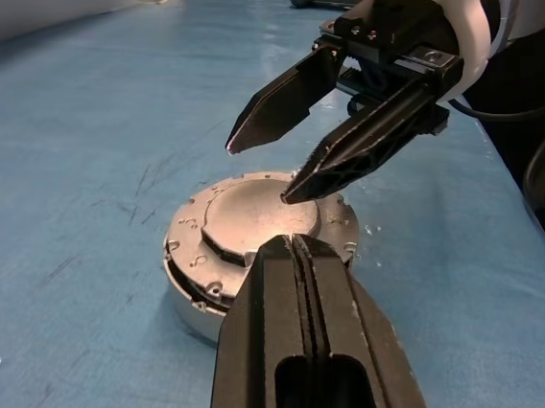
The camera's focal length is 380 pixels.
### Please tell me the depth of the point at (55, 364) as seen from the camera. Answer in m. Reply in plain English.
About 0.162 metres.

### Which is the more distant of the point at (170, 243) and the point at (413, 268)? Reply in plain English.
Looks like the point at (413, 268).

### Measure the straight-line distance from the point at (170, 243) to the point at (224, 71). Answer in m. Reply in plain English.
I get 0.353 metres.

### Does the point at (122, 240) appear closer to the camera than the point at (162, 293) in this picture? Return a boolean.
false

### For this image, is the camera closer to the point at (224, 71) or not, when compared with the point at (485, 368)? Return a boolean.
false

